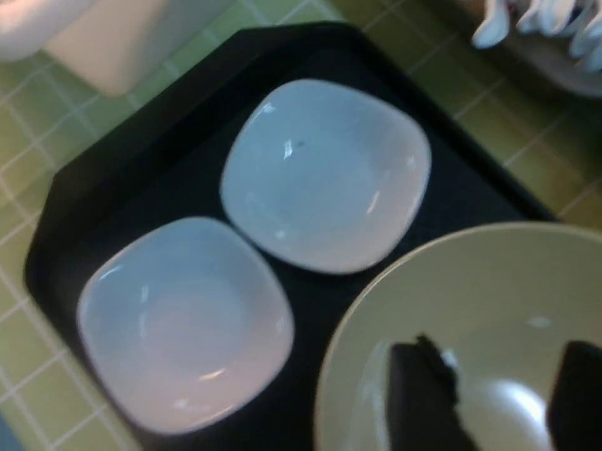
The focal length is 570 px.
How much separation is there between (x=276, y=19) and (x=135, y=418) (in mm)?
305

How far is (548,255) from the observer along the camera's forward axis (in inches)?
11.95

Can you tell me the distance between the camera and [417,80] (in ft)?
1.375

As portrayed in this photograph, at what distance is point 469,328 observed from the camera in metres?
0.345

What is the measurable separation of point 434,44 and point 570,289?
8.18 inches

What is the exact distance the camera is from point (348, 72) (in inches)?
16.61

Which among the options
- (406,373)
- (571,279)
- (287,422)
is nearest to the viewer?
(406,373)

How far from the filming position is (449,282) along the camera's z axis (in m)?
0.321

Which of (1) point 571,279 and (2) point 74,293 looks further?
(2) point 74,293

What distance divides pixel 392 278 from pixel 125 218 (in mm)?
209

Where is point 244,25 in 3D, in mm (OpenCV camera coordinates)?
(-44, -155, 443)

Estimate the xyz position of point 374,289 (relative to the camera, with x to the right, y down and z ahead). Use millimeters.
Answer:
(39, 34, 304)

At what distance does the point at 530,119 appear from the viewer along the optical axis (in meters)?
0.401

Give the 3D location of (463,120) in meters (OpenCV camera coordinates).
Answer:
(0.114, -0.074, 0.407)

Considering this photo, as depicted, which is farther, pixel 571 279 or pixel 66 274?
pixel 66 274

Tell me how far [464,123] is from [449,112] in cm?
1.3

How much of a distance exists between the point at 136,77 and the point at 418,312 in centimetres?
27.0

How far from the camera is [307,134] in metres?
0.400

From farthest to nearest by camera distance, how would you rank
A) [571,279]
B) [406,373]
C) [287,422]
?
[287,422] > [571,279] > [406,373]

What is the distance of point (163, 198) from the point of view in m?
0.414

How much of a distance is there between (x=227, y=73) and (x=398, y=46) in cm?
12.9

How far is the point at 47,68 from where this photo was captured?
44.9cm

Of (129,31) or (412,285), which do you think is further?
(129,31)
